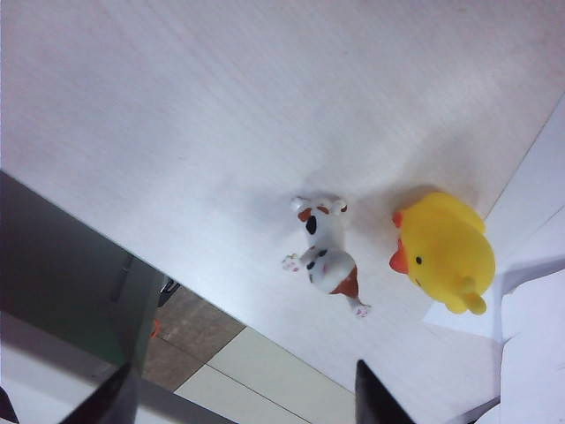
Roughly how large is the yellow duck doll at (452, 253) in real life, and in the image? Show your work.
Actual span ≈ 5.4 cm
Endpoints: (396, 212), (491, 282)
Span in the image = √((491 − 396)² + (282 − 212)²) = 118 px
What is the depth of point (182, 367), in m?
1.36
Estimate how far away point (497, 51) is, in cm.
17.0
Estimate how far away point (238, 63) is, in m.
0.17
